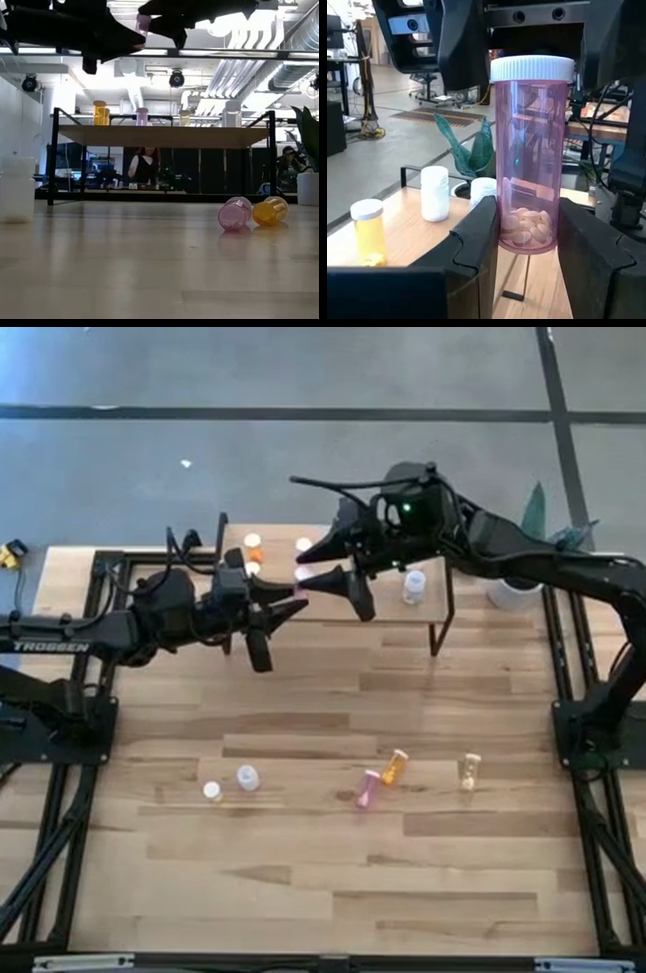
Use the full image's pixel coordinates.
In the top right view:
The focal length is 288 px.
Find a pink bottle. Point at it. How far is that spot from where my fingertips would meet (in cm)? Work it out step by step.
Where the fingertips would meet: pixel (531, 212), depth ≈ 11.0 cm
Pink bottle: pixel (528, 168), depth ≈ 9.2 cm
Forward = object depth − fingertip depth = 9.2 − 11.0 = -1.8 cm
Right of the fingertips ≈ -0.3 cm
Down from the fingertips ≈ -1.7 cm
Straight-line distance = √(forward² + right² + down²) = √((-1.8)² + (-0.3)² + (-1.7)²) = 2.5 cm
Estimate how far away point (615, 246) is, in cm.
6.8
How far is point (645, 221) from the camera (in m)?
0.599
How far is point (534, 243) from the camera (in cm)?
9.5
